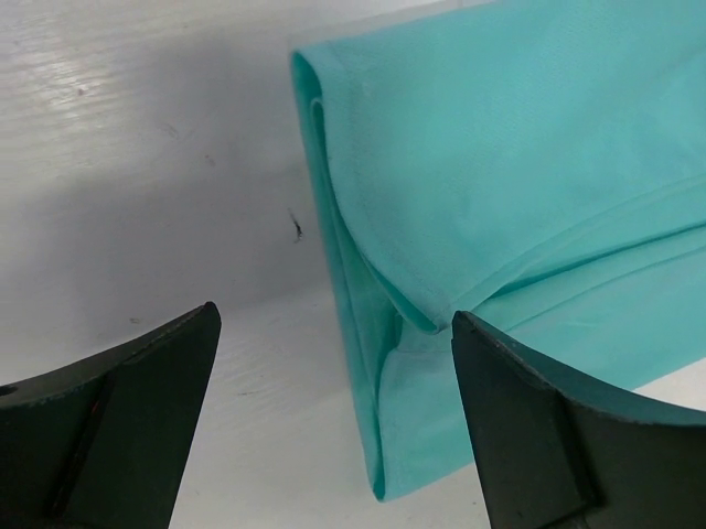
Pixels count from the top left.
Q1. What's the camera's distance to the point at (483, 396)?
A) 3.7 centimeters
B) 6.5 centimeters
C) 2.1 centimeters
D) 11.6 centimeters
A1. D

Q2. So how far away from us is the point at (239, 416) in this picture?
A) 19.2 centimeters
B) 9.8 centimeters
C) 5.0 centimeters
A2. A

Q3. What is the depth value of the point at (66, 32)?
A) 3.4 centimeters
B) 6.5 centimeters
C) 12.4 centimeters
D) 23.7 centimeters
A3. C

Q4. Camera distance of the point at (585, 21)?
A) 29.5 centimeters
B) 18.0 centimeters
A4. B

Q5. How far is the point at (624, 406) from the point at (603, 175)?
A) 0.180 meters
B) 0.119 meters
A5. A

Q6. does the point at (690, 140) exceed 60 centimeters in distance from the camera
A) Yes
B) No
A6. B

